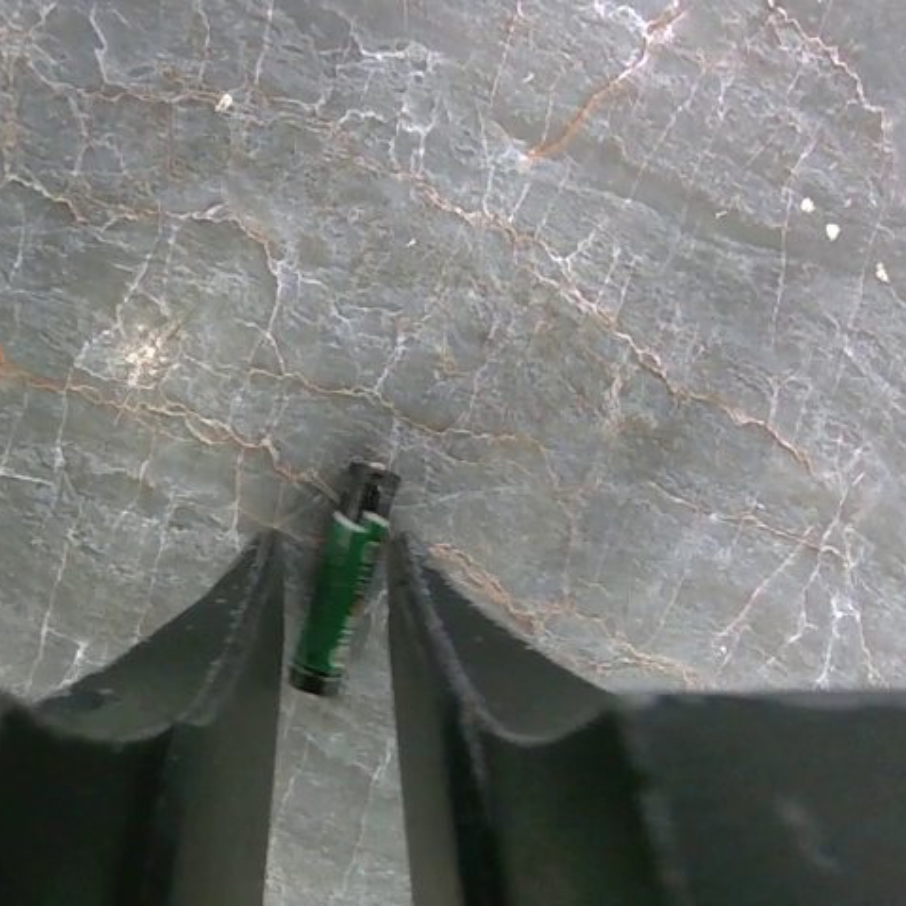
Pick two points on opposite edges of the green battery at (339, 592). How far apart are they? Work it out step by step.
True span ≈ 4.5 cm
Edge pixels: (309, 692), (378, 465)
Apparent span = √((378 − 309)² + (692 − 465)²) = 237 px
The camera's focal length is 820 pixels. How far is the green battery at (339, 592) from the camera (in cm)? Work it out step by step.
Depth = focal length × true span / apparent span = 820 × 4.5 / 237 = 15.6 cm
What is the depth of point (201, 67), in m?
0.149
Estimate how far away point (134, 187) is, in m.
0.149
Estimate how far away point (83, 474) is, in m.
0.150
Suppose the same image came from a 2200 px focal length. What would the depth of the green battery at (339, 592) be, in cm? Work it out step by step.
Depth = focal length × true span / apparent span = 2200 × 4.5 / 237 = 41.8 cm
